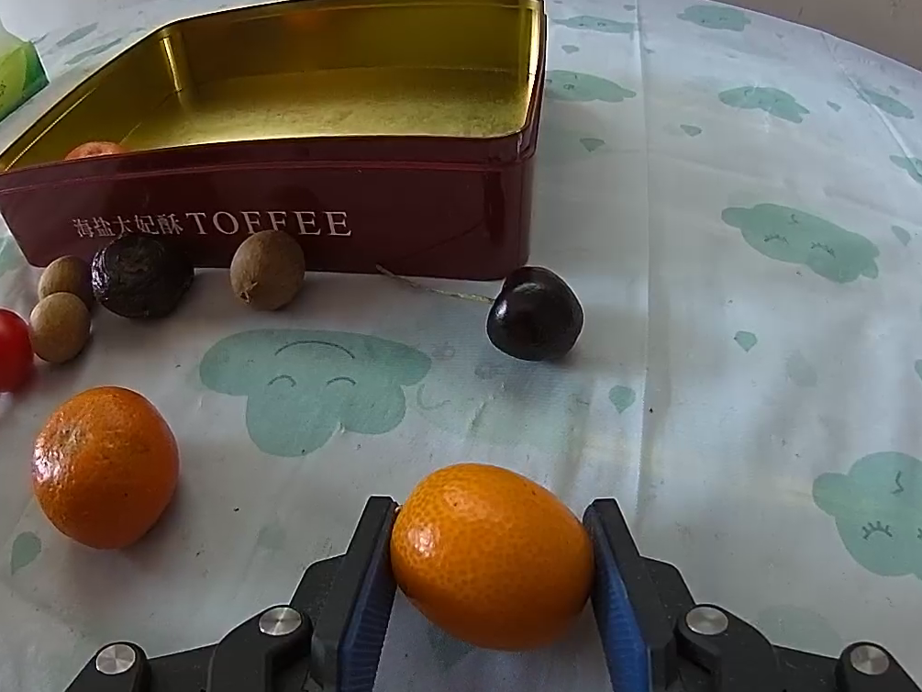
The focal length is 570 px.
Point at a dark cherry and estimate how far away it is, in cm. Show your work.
Position in the image: (537, 316)
Edges: (497, 296), (578, 336)
Span in pixels = √((578 - 497)² + (336 - 296)²) = 90 px
Real span ≈ 2.4 cm
Depth = focal length · real span / span in pixels = 570 · 2.4 / 90 = 15.2 cm
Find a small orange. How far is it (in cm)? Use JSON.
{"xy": [491, 556], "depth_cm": 9.3}
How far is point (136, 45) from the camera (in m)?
0.240
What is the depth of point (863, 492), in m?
0.134
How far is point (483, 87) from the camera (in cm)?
27.5
